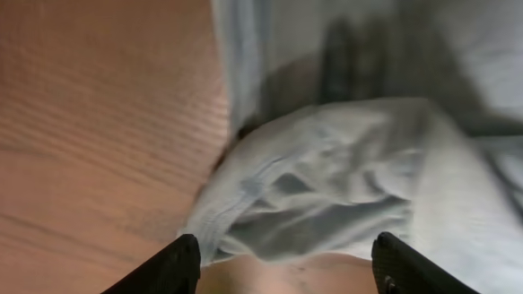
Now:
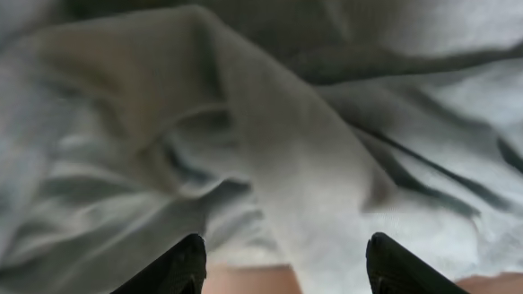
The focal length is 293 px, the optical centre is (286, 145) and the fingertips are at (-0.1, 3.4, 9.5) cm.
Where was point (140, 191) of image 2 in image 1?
[320, 192]
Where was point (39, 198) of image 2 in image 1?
[269, 186]
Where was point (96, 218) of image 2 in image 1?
[291, 203]
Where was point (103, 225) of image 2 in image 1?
[291, 208]
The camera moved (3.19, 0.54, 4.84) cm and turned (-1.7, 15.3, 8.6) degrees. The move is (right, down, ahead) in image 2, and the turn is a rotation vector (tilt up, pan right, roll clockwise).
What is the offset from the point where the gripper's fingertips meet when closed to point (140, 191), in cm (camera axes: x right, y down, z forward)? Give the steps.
Match in image 1: (320, 192)
Lens distortion: small
Corrected for the turn = (320, 192) rotated by (1.7, -15.3, -8.6) degrees = (248, 183)
Shift in x = 248 - 140 = 108 px
Pixels from centre = 248 - 286 = -38 px
Depth = (focal length * move right - pixels from centre * move ahead) / shift = (293 * 3.19 - (-38) * 4.84) / 108 = (934.67 - (-183.92)) / 108 = 1118.59 / 108 = 10.4 cm
Right of the camera = (x - centre x) * depth / focal length = (140 - 286) * 10.4 / 293 = -5.2 cm
Down from the camera = (y - centre y) * depth / focal length = (191 - 145) * 10.4 / 293 = 1.6 cm
Offset = (right, down, depth) - fingertips = (-5.2, 1.6, 10.4) - (-0.1, 3.4, 9.5) = (-5.1, -1.8, 0.9) cm
Between the fingers? no
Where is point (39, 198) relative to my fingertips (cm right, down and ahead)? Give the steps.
Match in image 1: (269, 186)
Lens distortion: small
Corrected for the turn = (269, 186) rotated by (1.7, -15.3, -8.6) degrees = (194, 187)
Shift in x = 194 - 39 = 155 px
Pixels from centre = 194 - 286 = -92 px
Depth = (focal length * move right - pixels from centre * move ahead) / shift = (293 * 3.19 - (-92) * 4.84) / 155 = (934.67 - (-445.28)) / 155 = 1379.95 / 155 = 8.9 cm
Right of the camera = (x - centre x) * depth / focal length = (39 - 286) * 8.9 / 293 = -7.5 cm
Down from the camera = (y - centre y) * depth / focal length = (198 - 145) * 8.9 / 293 = 1.6 cm
Offset = (right, down, depth) - fingertips = (-7.5, 1.6, 8.9) - (-0.1, 3.4, 9.5) = (-7.4, -1.8, -0.6) cm
Between the fingers? no
